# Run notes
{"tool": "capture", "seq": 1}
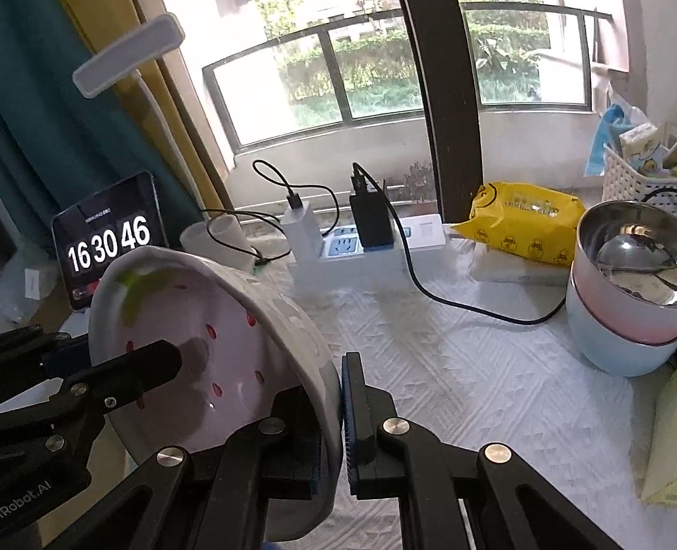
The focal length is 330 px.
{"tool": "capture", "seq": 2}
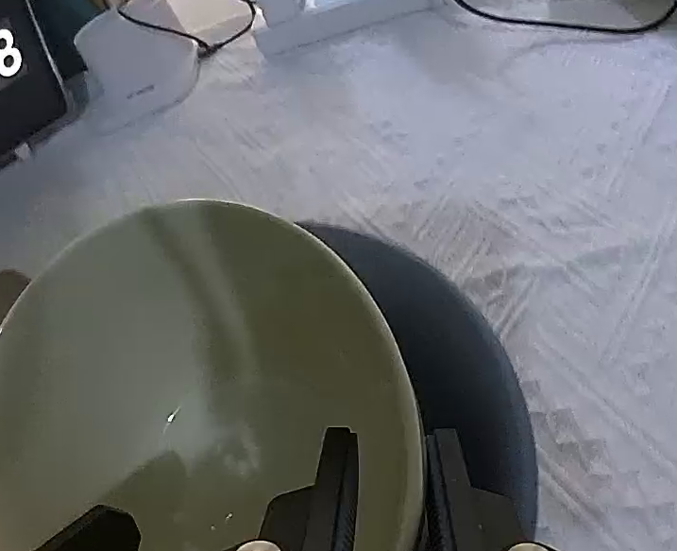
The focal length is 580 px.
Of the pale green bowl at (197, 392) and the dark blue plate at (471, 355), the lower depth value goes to the dark blue plate.
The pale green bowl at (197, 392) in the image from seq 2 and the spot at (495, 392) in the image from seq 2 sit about 0.09 m from each other.
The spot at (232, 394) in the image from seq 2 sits 0.16 m from the camera.
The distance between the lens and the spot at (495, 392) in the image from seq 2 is 0.12 m.
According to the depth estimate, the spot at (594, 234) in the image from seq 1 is 0.19 m from the camera.
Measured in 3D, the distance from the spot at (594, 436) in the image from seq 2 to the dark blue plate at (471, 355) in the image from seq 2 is 0.09 m.
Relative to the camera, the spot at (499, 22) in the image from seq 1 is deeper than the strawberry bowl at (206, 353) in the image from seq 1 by 1.08 m.
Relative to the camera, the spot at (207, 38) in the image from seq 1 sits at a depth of 1.44 m.
